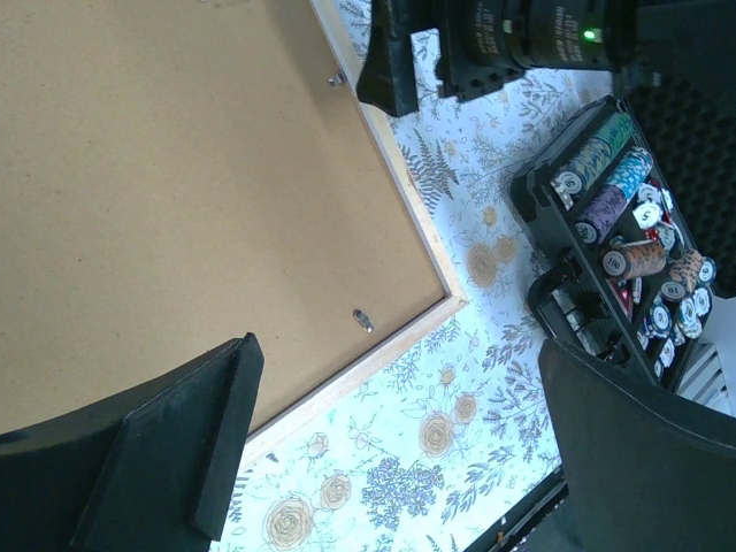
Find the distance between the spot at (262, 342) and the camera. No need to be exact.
Measured from the camera, the spot at (262, 342) is 14 inches away.
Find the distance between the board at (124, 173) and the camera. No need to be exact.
Measured from the camera, the board at (124, 173) is 13 inches away.
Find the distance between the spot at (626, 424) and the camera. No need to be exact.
Measured from the camera, the spot at (626, 424) is 3 inches away.
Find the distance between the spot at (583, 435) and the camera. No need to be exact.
Measured from the camera, the spot at (583, 435) is 4 inches away.
